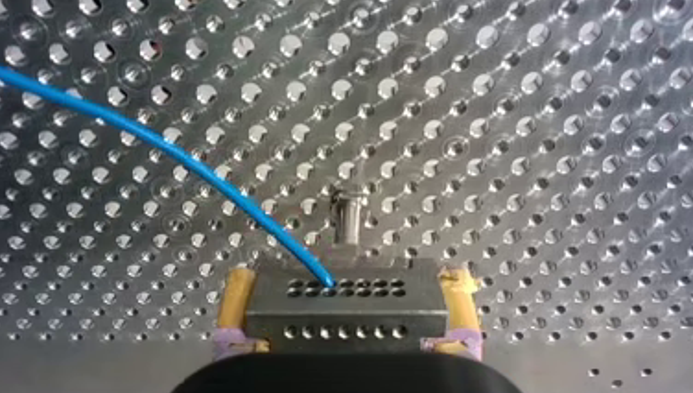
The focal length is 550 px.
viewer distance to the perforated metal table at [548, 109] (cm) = 24.1
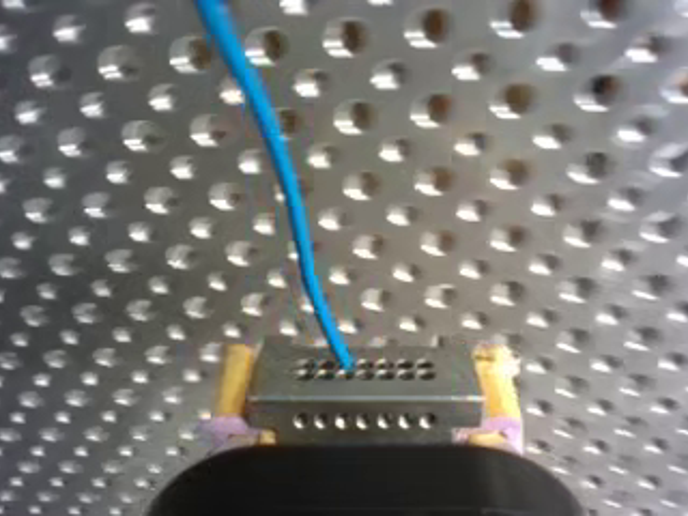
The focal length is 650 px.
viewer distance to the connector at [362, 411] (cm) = 11.4
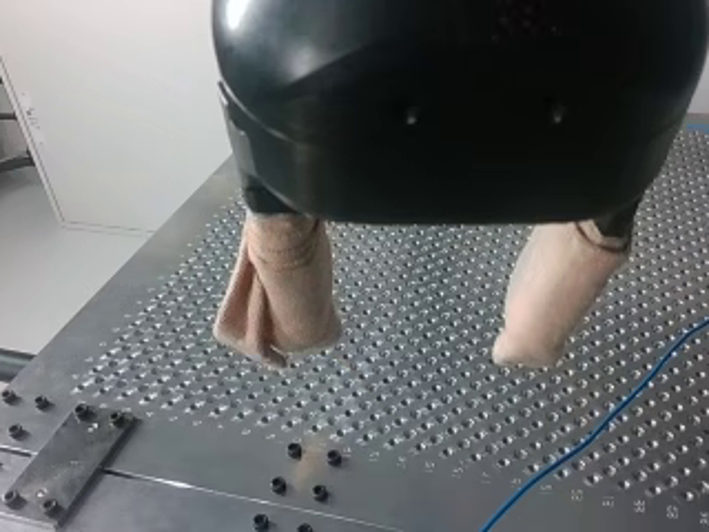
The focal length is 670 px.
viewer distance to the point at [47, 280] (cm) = 198.1
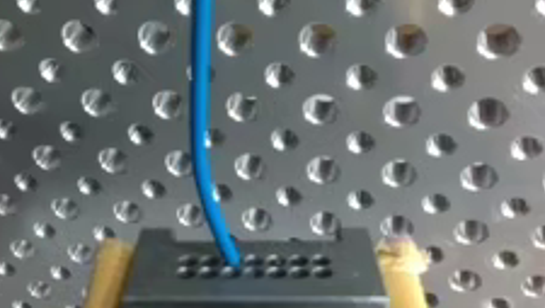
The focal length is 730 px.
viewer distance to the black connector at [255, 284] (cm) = 11.3
